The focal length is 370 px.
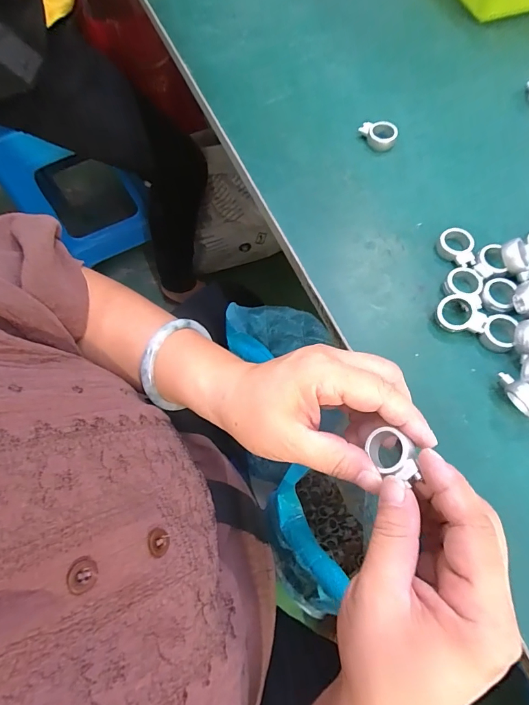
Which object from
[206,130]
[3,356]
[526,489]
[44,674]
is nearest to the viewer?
[44,674]

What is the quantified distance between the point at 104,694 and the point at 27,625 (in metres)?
0.042

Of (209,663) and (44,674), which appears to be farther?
(209,663)

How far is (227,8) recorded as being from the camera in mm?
429

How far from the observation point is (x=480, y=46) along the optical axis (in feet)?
1.300

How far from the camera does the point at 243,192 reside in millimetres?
920

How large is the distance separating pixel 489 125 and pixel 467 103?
0.035 m

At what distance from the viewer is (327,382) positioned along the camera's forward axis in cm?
19.6

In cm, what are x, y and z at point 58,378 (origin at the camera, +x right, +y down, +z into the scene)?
(-11.6, 1.5, 21.0)

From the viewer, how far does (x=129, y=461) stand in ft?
0.669

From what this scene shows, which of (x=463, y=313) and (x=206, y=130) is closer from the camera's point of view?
(x=463, y=313)

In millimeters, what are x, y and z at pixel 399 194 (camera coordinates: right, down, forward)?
(115, -135, 318)

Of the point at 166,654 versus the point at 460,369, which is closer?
the point at 166,654

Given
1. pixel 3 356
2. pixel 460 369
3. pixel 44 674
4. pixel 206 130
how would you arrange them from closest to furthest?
pixel 44 674 < pixel 3 356 < pixel 460 369 < pixel 206 130

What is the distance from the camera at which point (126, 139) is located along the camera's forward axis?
70.2 centimetres

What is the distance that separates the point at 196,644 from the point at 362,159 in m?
0.376

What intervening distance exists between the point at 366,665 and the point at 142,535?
0.115m

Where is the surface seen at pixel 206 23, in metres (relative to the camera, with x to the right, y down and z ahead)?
(-0.066, -0.374, 0.422)

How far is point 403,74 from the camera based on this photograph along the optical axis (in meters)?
0.378

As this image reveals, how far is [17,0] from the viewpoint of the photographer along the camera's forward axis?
549mm

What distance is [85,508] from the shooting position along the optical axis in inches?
6.85

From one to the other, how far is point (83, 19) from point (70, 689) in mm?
897

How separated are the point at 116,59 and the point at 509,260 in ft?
2.641
